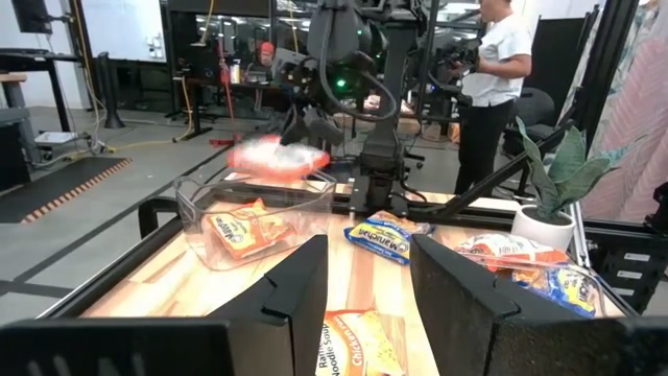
1. With the camera looking straight north, which compass direction, east or west, leads from the potted plant toward the orange packet at pixel x=252, y=229?
West.
2. To reach the orange packet at pixel x=252, y=229 starting at the potted plant, which would be the wrong way to move in the image, left or right?
Right.
